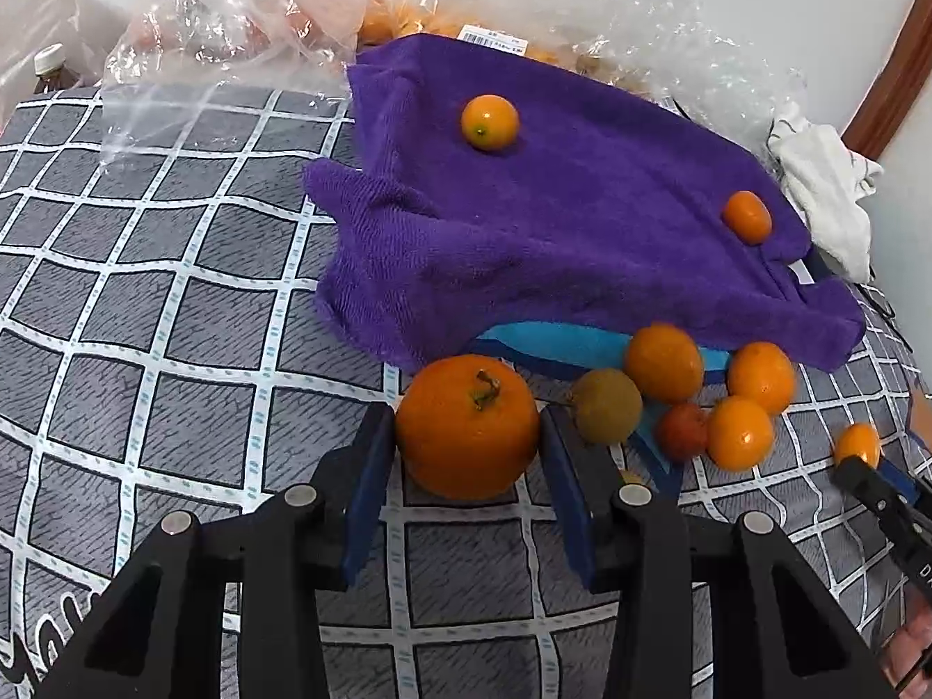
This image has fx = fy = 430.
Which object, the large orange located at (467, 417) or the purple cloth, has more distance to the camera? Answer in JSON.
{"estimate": "purple cloth"}
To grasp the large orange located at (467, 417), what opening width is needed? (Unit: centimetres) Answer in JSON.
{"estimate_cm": 3.7}
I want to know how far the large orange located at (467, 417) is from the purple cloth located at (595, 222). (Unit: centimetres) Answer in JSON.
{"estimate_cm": 15.7}
